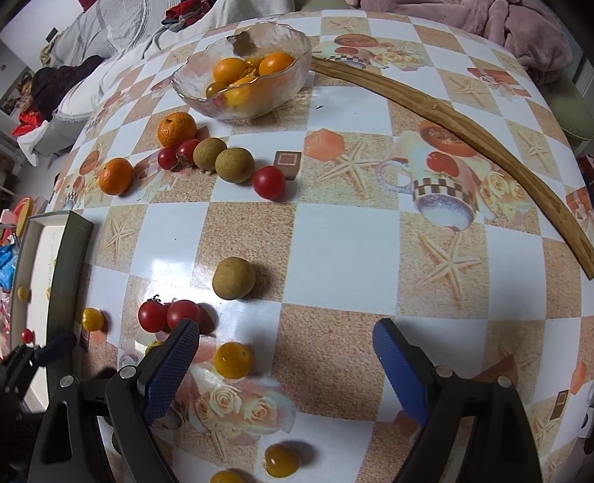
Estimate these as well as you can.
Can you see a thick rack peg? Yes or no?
No

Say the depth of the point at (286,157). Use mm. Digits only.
171

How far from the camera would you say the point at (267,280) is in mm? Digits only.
145

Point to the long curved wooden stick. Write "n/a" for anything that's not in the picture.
(460,133)

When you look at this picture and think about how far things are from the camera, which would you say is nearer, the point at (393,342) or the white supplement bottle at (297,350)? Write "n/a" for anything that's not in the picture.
n/a

